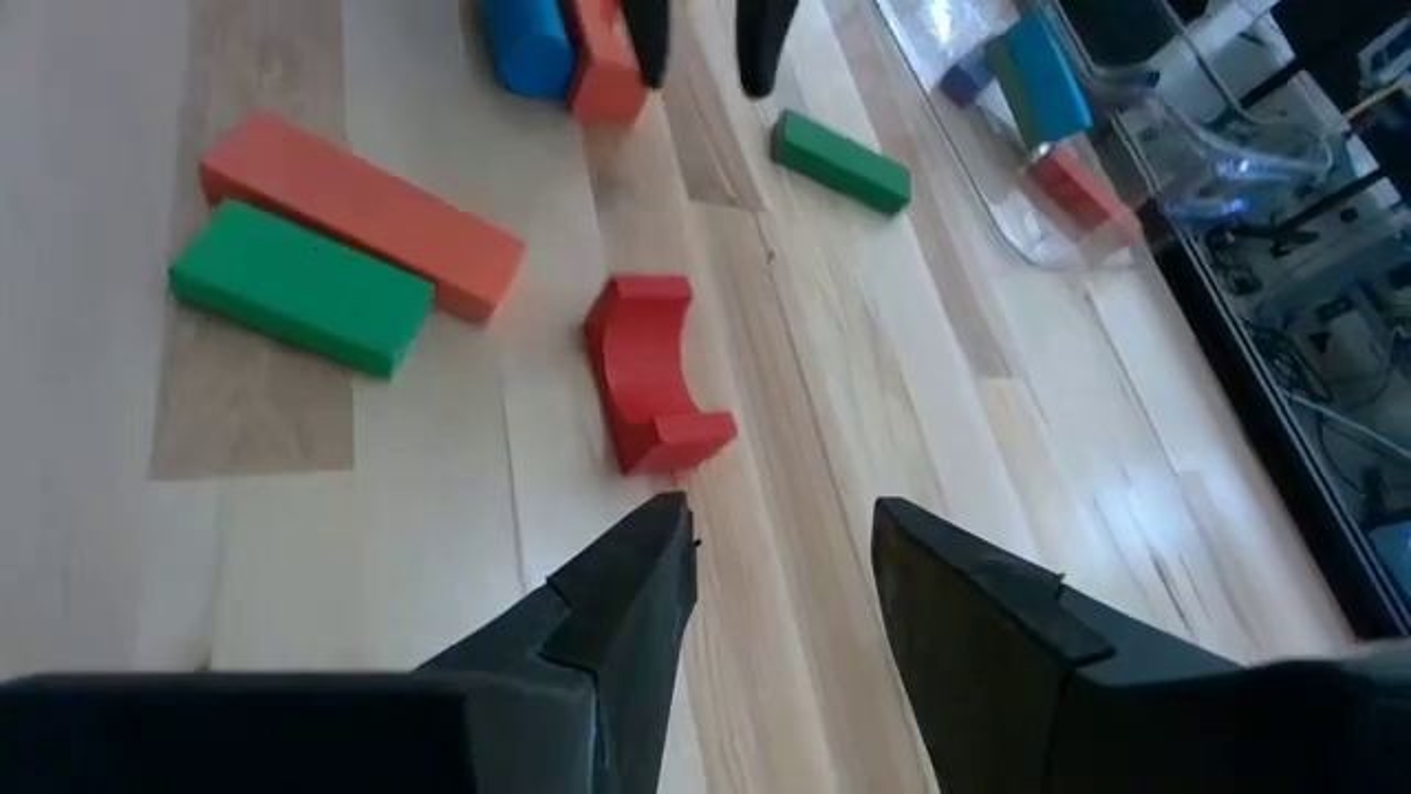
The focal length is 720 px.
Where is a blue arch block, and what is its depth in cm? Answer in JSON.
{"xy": [532, 47], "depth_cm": 26.8}
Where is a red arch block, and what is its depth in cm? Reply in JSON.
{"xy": [664, 431], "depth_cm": 21.4}
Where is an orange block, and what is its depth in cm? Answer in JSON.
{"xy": [272, 166], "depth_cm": 21.0}
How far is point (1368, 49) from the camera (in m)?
2.83
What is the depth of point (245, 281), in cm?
19.3
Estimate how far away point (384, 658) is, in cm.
18.1
